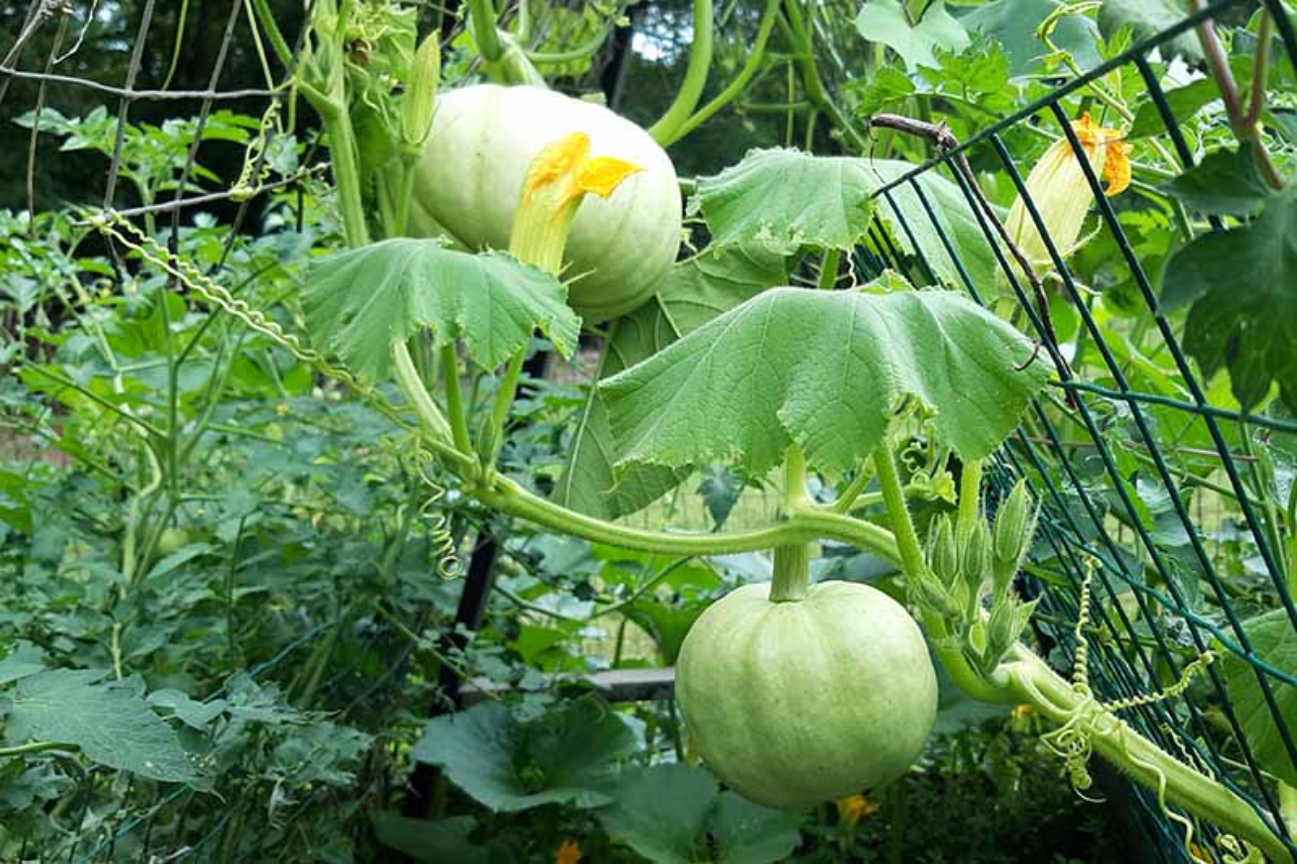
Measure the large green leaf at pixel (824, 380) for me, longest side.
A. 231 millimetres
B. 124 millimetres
A

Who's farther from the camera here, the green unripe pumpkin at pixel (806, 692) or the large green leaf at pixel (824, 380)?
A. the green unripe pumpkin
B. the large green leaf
A

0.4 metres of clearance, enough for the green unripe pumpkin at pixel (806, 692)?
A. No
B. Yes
B

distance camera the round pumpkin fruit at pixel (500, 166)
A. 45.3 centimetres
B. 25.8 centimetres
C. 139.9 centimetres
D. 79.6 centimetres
C

